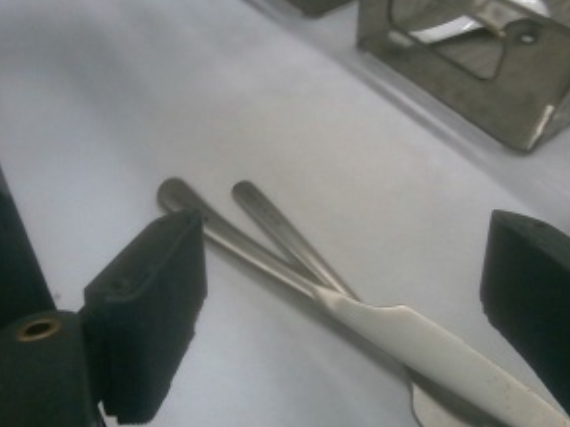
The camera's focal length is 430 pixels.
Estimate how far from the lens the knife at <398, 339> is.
~6.7 inches
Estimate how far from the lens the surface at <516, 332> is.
~3.4 inches
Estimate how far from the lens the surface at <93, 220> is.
~8.9 inches
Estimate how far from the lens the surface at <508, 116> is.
~9.0 inches
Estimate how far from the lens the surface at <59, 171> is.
~9.8 inches
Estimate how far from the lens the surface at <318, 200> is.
~8.9 inches
